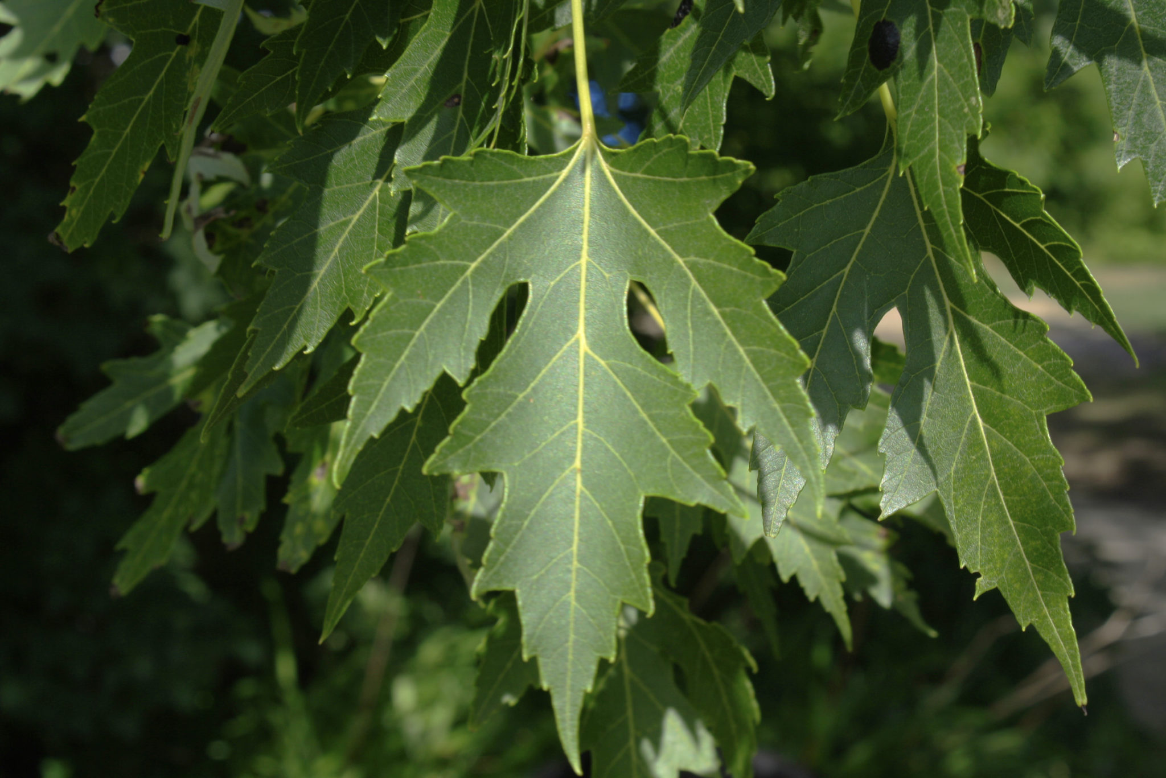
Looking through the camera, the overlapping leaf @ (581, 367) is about 0.214 m away.
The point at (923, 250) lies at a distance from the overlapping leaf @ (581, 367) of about 0.084 m.
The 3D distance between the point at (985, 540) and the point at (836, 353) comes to 0.050 m.
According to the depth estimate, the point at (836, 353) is 0.230 m from the camera.
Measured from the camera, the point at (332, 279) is 0.228 m away.
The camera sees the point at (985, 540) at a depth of 0.225 m.
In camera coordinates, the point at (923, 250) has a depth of 0.238 m.
